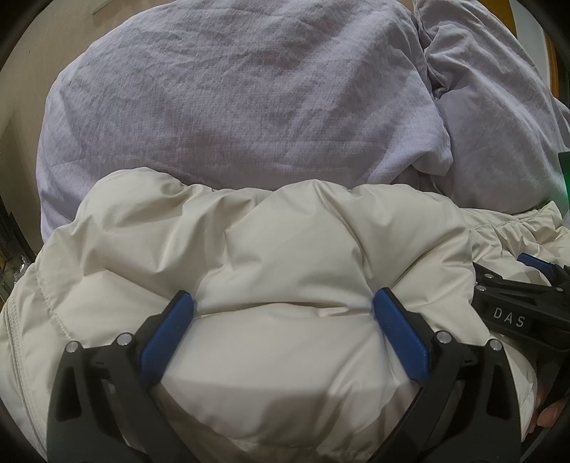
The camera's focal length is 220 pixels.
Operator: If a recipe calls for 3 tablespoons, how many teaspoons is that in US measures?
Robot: Three US tablespoons is 9 teaspoons.
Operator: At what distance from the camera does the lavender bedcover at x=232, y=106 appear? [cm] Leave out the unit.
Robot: 14.5
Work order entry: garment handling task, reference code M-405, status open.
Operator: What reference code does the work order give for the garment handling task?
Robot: The work order gives the reference code M-405.
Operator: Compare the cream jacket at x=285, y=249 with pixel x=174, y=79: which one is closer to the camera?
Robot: cream jacket at x=285, y=249
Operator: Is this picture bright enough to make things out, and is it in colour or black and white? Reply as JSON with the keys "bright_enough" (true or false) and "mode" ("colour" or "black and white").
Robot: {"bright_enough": true, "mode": "colour"}
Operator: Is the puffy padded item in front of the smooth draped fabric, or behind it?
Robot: In front of it
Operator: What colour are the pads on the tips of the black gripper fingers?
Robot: The pads on the gripper fingertips are blue.
